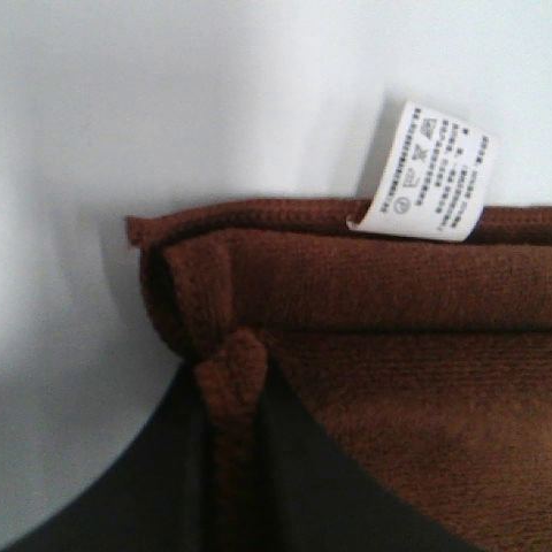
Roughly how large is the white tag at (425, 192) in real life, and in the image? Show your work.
Real size ≈ 2.8 cm
Endpoints: (405, 236), (461, 120)
Size in the image = sqrt((461 - 405)^2 + (236 - 120)^2) = 129 px
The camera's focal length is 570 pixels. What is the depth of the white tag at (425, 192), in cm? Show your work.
Depth = focal length * real size / size in the image = 570 * 2.8 / 129 = 12.4 cm
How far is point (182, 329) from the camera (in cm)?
12.4
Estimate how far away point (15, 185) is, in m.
0.115
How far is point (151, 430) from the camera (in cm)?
8.8
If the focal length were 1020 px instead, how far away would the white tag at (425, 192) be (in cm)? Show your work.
Depth = focal length * real size / size in the image = 1020 * 2.8 / 129 = 22.1 cm
